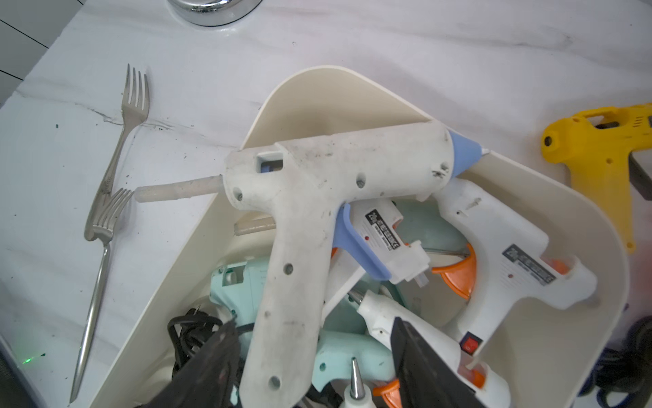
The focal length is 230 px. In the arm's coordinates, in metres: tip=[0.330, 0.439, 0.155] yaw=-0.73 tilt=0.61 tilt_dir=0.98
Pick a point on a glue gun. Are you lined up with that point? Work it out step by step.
Glue gun: pixel (335, 169)
Going straight down, the gripper lands at: (320, 325)
Error right in the image ≈ 0.007 m
Error up in the image ≈ 0.070 m
Image right, in the arm's axes = (cos(yaw), sin(yaw)) = (cos(-0.73), sin(-0.73)) = (0.745, -0.667)
Image up, in the arm's axes = (-sin(yaw), cos(yaw)) = (0.667, 0.745)
Move = error right × image right + error up × image up = 0.007 × (0.745, -0.667) + 0.070 × (0.667, 0.745) = (0.052, 0.047) m
Target = tip + move = (0.330, 0.439) + (0.052, 0.047) = (0.382, 0.486) m
Length of the move = √(0.052² + 0.047²) = 0.070 m
Lined up (within 0.02 m)? 0.070 ≥ 0.02, so no
